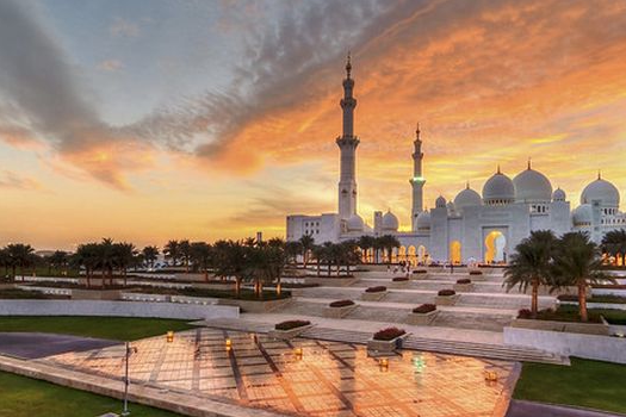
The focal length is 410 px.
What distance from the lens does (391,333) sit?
19953 mm

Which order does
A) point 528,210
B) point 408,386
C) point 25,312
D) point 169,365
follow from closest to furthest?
point 408,386
point 169,365
point 25,312
point 528,210

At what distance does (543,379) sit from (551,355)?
362 cm

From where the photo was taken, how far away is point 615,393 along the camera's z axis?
1274 cm

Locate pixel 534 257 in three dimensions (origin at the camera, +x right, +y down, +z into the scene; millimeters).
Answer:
(12315, 2799, 21998)

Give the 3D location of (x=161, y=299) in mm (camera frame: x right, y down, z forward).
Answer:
(-12076, 7439, 32890)

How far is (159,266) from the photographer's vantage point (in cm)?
8029

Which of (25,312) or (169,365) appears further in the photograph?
(25,312)

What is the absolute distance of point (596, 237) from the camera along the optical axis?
57.4 meters

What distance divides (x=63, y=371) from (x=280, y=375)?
25.5 feet

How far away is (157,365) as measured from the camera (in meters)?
16.2

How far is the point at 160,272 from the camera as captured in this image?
58.0 meters

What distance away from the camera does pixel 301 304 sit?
31072 mm

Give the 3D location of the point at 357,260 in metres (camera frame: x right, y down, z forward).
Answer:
(6.22, 7.39, 56.21)

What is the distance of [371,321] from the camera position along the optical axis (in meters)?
26.3

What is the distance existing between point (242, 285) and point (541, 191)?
51.0 m

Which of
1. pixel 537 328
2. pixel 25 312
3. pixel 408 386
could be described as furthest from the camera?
pixel 25 312

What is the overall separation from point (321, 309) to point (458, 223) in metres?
41.6

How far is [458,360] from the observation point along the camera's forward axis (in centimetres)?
1718

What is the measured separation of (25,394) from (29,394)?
0.11 meters

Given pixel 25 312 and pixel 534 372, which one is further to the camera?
pixel 25 312

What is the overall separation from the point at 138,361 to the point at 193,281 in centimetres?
2947

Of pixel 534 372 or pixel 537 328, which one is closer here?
pixel 534 372
